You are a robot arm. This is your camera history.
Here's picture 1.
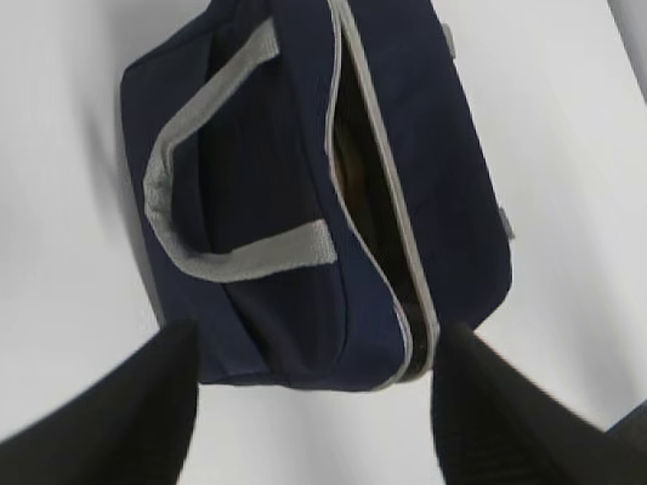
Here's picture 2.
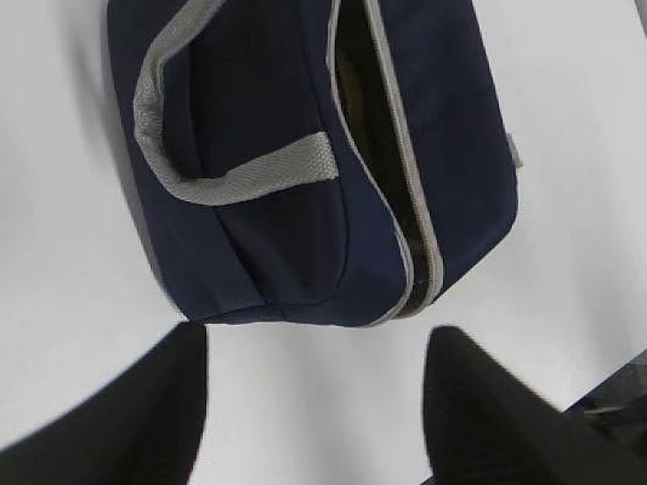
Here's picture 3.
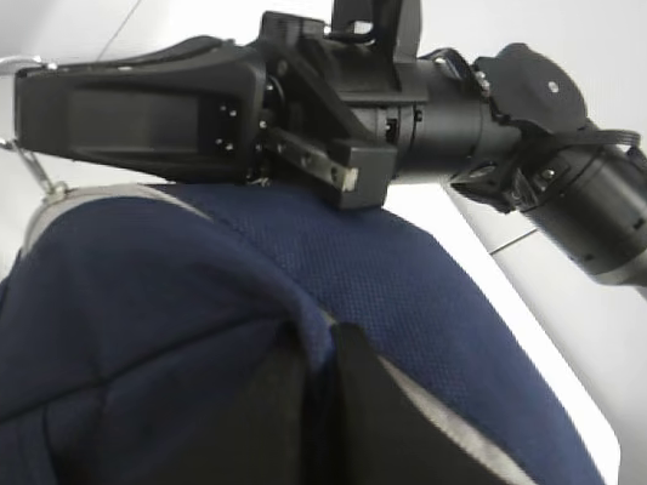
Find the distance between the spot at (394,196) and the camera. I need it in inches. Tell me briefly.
The depth is 27.0 in.

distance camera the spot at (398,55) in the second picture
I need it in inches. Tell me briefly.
It's about 11.8 in away.

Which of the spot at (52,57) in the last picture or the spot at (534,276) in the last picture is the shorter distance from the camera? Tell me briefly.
Closer: the spot at (52,57) in the last picture

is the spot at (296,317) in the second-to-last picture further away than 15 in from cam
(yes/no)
no

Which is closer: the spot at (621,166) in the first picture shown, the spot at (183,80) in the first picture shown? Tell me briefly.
Closer: the spot at (183,80) in the first picture shown

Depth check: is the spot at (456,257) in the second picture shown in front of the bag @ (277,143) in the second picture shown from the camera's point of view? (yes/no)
no

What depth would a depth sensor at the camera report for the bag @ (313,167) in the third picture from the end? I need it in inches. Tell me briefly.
10.2 in from the camera.

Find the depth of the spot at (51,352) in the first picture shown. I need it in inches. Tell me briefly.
Estimated at 15.9 in.

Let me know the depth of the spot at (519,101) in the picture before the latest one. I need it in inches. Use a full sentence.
The camera is 25.1 in from the spot at (519,101) in the picture before the latest one.

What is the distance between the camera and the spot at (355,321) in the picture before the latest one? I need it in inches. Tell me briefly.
11.5 in, roughly.

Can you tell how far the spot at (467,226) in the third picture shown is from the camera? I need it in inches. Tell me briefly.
30.7 in from the camera.

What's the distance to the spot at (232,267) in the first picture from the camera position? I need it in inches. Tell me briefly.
Looks like 11.4 in.

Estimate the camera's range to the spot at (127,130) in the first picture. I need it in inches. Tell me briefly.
It's roughly 16.7 in from the lens.

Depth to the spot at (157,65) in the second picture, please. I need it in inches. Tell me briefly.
About 12.1 in from the camera.

